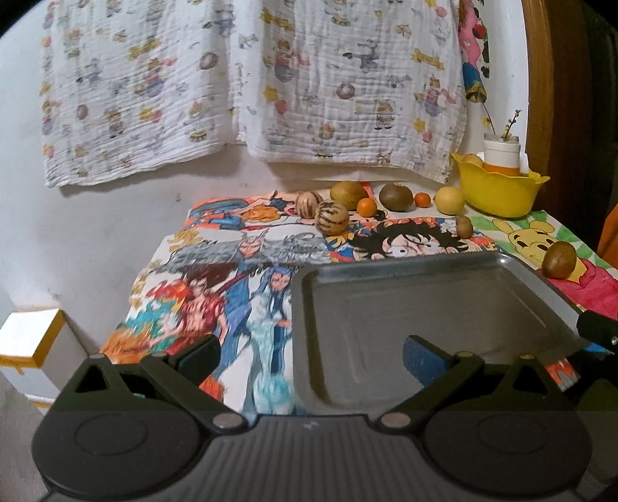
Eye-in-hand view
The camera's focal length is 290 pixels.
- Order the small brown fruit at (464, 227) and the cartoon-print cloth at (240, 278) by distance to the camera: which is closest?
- the cartoon-print cloth
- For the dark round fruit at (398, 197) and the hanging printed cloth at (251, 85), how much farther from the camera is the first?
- 9.1 cm
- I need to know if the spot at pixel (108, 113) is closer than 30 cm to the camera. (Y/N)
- N
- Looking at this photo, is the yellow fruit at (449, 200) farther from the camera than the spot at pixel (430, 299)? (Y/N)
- Y
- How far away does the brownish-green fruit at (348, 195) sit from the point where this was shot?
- 49.8 cm
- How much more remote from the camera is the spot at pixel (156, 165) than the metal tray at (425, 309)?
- 21.7 cm
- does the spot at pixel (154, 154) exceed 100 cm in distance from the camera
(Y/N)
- N
